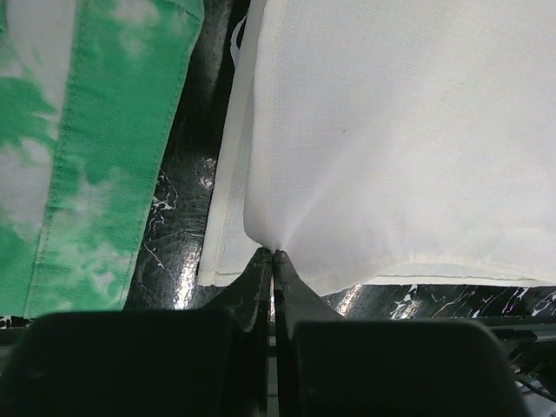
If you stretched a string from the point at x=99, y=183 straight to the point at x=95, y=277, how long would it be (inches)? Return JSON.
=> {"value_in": 1.8}
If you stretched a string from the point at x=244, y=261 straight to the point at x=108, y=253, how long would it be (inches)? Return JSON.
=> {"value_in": 3.3}
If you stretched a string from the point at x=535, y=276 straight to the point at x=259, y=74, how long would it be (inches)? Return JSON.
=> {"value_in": 12.9}
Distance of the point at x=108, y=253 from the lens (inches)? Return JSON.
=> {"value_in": 6.0}
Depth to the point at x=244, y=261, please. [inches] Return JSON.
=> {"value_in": 8.5}
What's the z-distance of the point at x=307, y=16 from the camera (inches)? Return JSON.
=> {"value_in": 5.6}
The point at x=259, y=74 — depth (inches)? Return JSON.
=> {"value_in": 5.8}
